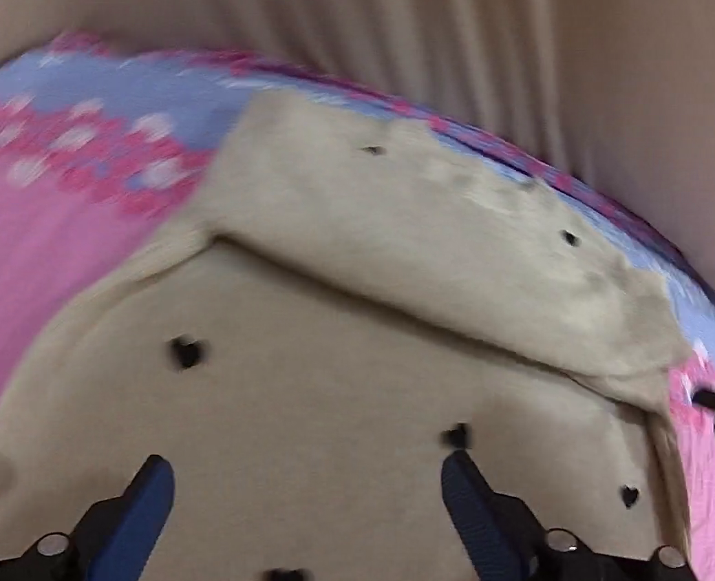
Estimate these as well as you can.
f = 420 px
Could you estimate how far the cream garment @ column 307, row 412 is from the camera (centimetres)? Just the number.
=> 22.3
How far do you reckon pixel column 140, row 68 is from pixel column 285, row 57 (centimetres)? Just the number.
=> 19.5
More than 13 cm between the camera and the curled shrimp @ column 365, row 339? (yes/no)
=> no curled shrimp in view
